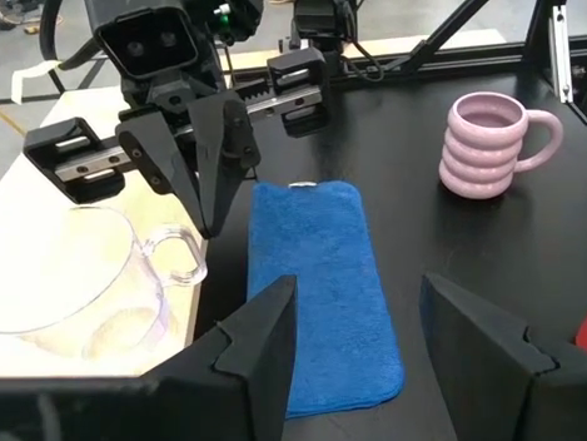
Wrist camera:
[request] Check if point (381,368) is closer to camera than point (133,110). Reply YES or NO.
[reply] NO
[request] I'd like the distance from the camera to point (263,123). (Unit: cm) Leave out the unit.
[reply] 66.5
[request] Please tell me the depth of point (94,74) as seen from the camera. (Unit: cm) Leave out the unit.
[reply] 284.2
[request] What's the depth to point (218,155), in cm? Leave out the unit.
[reply] 23.0
[request] Depth reading at point (490,311), in cm? Leave out the unit.
[reply] 7.9
[request] From point (133,110), how far is point (381,368), in cm? Leave out the unit.
[reply] 28.6
[request] Compute the depth of point (68,187) in camera coordinates. (Unit: cm) Leave out the unit.
[reply] 26.7
[request] What distance is there between point (263,123) and point (94,74), in cm? Leave out the unit.
[reply] 266.5
